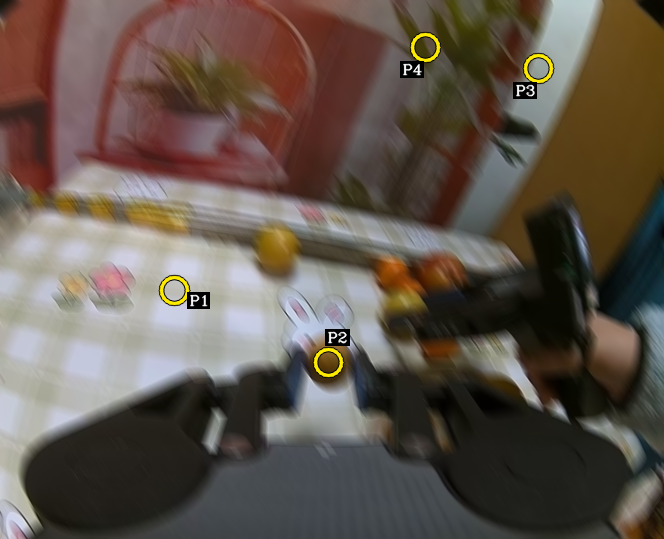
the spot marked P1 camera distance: 0.262 meters
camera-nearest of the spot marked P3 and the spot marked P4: The spot marked P4
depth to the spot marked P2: 0.138 meters
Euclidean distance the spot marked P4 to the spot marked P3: 0.881 meters
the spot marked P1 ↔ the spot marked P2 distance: 0.190 meters
